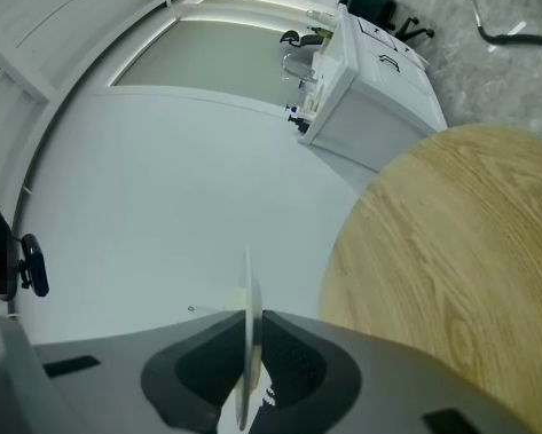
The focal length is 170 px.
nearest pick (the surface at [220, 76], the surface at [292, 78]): surface at [292, 78]
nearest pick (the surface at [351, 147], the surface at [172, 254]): surface at [172, 254]
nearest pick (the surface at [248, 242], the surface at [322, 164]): surface at [248, 242]
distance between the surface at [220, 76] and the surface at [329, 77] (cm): 87.6
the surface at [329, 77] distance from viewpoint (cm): 83.9
